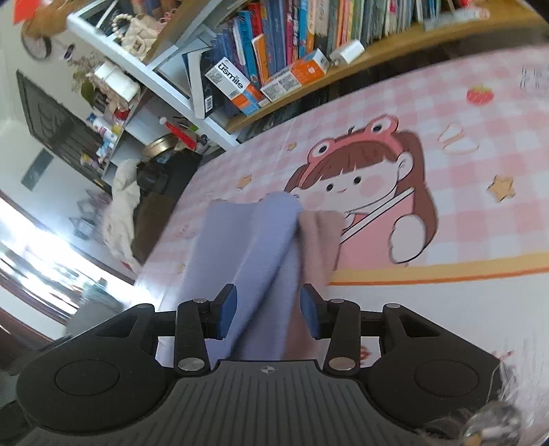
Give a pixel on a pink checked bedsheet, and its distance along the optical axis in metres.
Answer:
(463, 192), 0.166 metres

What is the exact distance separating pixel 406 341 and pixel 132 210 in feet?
2.820

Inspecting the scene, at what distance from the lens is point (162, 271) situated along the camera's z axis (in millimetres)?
531

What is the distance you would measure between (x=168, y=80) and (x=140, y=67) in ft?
0.306

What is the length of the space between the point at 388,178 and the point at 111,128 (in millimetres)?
1106

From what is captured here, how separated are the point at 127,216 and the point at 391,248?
31.38 inches

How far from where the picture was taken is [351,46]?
33.9cm

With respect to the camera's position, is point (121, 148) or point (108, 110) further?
point (121, 148)

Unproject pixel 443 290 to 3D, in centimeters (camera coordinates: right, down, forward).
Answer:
(12.5, 4.4, 14.6)

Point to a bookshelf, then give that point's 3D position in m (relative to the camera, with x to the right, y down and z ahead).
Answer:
[292, 45], at (0.053, -0.363, 0.412)

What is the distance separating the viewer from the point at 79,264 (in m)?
2.331

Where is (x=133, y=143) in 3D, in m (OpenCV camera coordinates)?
(-0.684, -0.442, 1.158)

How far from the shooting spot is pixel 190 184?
0.730m

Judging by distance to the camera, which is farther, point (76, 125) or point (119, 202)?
point (76, 125)

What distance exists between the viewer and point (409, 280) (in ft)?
0.555

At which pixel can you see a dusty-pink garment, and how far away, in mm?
[324, 240], 239 mm

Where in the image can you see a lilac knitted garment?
(247, 247)

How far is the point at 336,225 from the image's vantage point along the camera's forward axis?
245 mm

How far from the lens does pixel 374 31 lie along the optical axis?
0.323 meters

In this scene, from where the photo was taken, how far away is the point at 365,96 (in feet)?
1.127

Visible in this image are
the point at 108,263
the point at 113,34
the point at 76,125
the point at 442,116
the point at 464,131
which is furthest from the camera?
the point at 108,263
